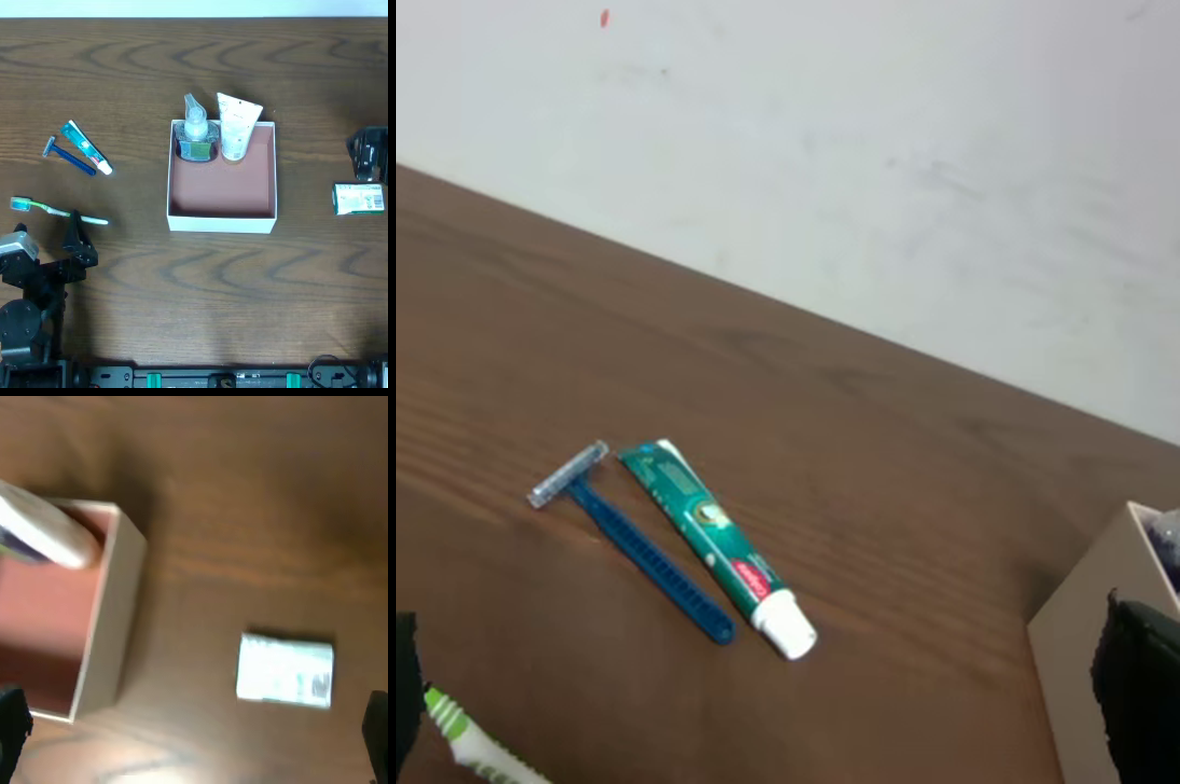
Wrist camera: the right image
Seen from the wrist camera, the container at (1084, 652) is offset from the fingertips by 4 centimetres to the right.
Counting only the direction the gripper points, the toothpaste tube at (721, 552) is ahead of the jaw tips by 19 centimetres.
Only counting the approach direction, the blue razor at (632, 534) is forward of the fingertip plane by 20 centimetres.
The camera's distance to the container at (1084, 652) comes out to 9 centimetres.
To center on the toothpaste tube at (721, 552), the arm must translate left.
